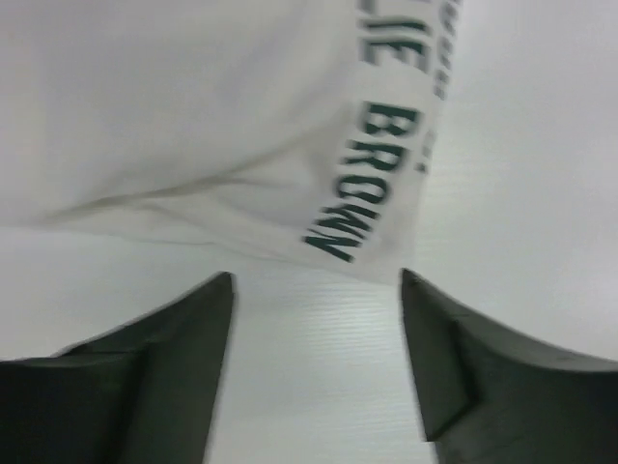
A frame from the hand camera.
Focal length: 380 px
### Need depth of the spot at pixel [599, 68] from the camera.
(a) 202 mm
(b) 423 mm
a

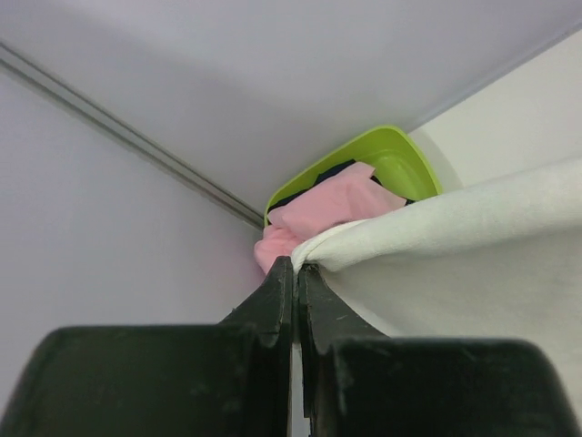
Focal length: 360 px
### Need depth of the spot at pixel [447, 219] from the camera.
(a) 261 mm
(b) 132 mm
b

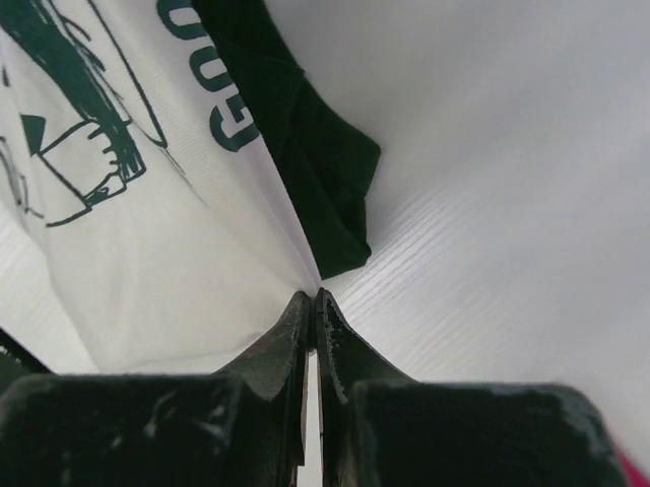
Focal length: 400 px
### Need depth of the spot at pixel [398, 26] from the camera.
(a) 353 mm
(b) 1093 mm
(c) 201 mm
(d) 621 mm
c

